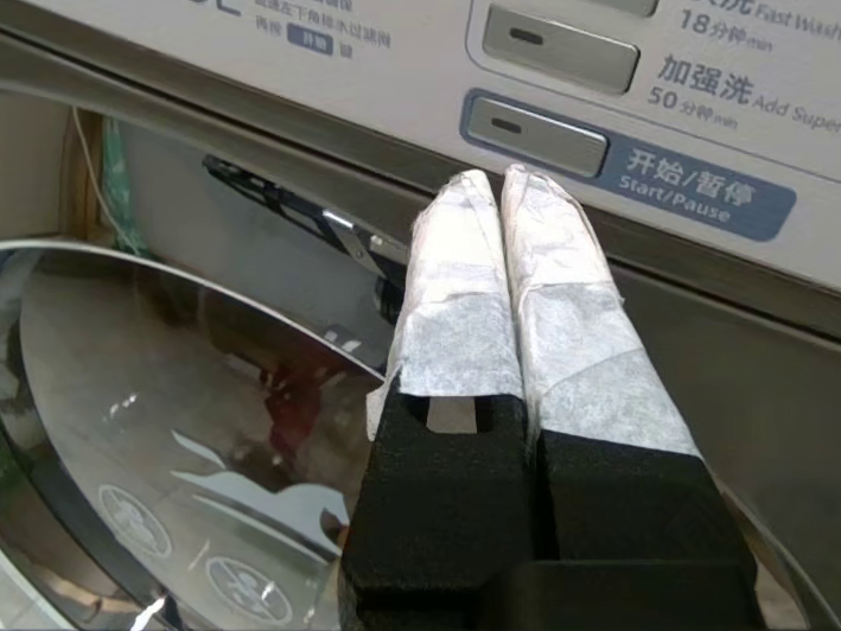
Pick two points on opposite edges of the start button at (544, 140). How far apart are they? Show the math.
True size ≈ 3.0 cm
Opposite edges: (466, 114), (604, 160)
Size in the image = √((604 − 466)² + (160 − 114)²) = 145 px
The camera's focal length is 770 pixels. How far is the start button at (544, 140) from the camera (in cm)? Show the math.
Distance = focal length × true size / size in the image = 770 × 3.0 / 145 = 15.9 cm
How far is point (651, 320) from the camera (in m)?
0.174
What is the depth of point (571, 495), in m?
0.078
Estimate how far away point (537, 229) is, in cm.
12.3
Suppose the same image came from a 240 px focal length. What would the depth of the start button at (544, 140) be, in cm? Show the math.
Distance = focal length × true size / size in the image = 240 × 3.0 / 145 = 5.0 cm
